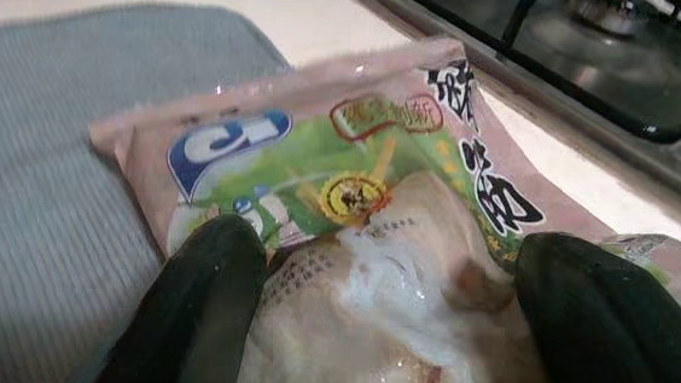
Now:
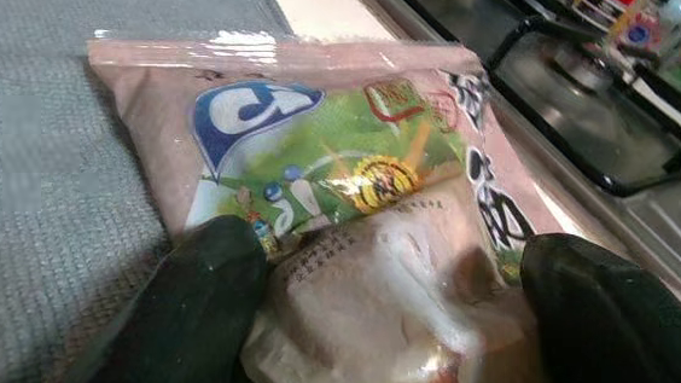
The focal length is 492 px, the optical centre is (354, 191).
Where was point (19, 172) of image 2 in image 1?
[46, 257]
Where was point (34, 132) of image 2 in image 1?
[55, 219]
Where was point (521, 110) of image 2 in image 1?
[541, 78]
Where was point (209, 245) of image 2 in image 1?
on the gripper
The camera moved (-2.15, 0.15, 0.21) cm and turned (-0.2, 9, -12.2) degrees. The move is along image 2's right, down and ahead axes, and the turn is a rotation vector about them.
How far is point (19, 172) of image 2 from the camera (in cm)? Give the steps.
Match in image 1: (46, 257)
Lens distortion: small
Without the rotation = (46, 257) rotated by (0.2, -9, 12.2) degrees = (-82, 180)
Shift in x = -82 - 19 = -101 px
Pixels from centre = -82 - 354 = -436 px
Depth = (focal length * move right - pixels from centre * move ahead) / shift = (492 * (-2.15) - (-436) * 0.21) / (-101) = (-1057.8 - (-91.56)) / (-101) = -966.24 / (-101) = 9.6 cm
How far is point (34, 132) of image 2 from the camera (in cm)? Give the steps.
Match in image 1: (55, 219)
Lens distortion: small
Without the rotation = (55, 219) rotated by (0.2, -9, 12.2) degrees = (-61, 140)
Shift in x = -61 - 34 = -95 px
Pixels from centre = -61 - 354 = -415 px
Depth = (focal length * move right - pixels from centre * move ahead) / shift = (492 * (-2.15) - (-415) * 0.21) / (-95) = (-1057.8 - (-87.15)) / (-95) = -970.65 / (-95) = 10.2 cm
